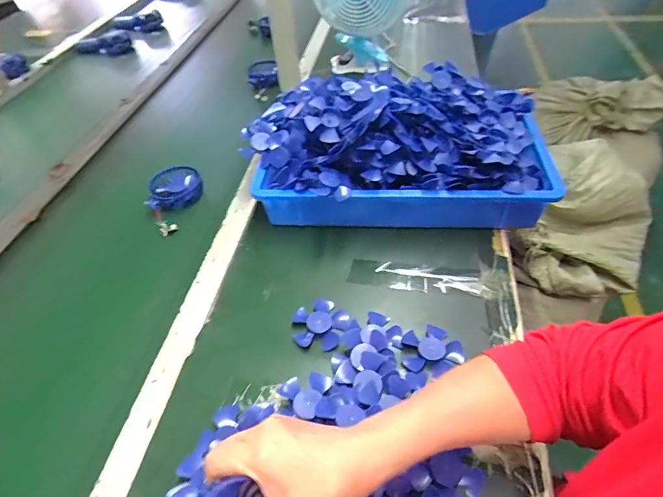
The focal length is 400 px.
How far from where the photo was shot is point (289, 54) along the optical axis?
2.694ft

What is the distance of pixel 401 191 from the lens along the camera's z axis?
55.4 cm

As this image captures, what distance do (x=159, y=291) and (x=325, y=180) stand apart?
0.293 m

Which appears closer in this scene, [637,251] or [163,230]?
[163,230]

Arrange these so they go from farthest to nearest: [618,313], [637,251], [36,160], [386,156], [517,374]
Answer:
[618,313]
[36,160]
[637,251]
[386,156]
[517,374]

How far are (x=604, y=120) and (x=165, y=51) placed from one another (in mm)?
1243

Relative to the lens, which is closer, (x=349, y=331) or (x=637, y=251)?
(x=349, y=331)

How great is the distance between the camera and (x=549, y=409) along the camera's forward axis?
12.65 inches

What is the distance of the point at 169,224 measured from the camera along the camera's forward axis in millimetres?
637

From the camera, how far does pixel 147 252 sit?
0.622 m

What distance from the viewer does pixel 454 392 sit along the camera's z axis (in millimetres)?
319

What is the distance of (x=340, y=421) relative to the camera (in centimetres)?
38.5

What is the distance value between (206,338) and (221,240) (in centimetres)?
16.4

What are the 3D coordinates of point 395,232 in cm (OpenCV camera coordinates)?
(9.8, -2.4, 60.8)

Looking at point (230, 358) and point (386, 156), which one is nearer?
point (230, 358)

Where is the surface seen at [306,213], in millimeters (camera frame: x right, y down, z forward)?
(-37, -52, 589)

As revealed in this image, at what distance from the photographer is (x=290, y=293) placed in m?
0.546

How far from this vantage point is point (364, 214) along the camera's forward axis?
1.925 ft

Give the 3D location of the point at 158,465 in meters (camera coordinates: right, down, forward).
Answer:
(-0.174, 0.219, 0.401)

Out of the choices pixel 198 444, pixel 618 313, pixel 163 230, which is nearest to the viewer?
pixel 198 444

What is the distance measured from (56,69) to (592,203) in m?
1.368

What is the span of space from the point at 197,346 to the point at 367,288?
23.2 centimetres

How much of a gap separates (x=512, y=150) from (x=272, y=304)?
1.267 ft
